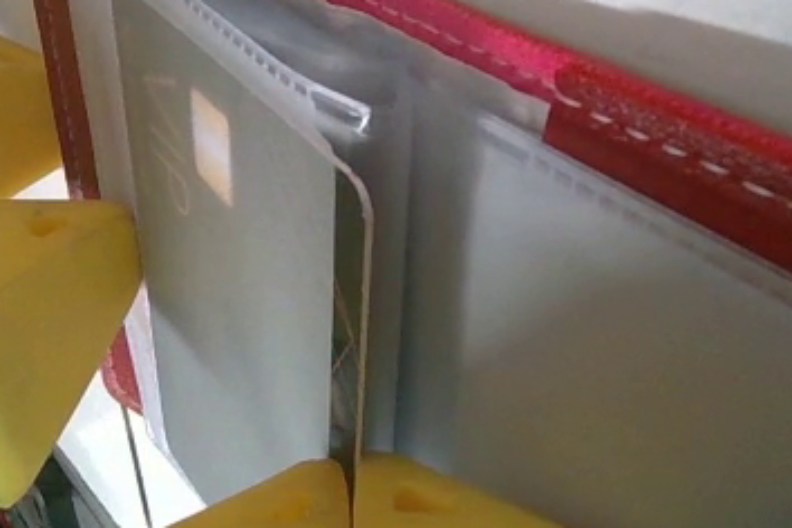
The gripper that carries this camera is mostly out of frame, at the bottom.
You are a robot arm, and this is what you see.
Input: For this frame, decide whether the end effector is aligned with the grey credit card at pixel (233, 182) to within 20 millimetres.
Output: no
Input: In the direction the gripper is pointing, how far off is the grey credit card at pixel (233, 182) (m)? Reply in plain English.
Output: In the pointing direction, the distance still to close between the jaws and the grey credit card at pixel (233, 182) is 0.022 metres.
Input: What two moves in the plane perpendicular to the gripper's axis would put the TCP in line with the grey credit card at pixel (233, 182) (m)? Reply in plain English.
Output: In gripper coordinates, pointing the fingers straight at the grey credit card at pixel (233, 182) calls for a shift of 0.013 metres left and 0.027 metres up.
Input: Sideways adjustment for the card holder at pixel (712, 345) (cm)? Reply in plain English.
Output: Relative to the jaws, the side-to-side position of the card holder at pixel (712, 345) is 2.6 centimetres right.
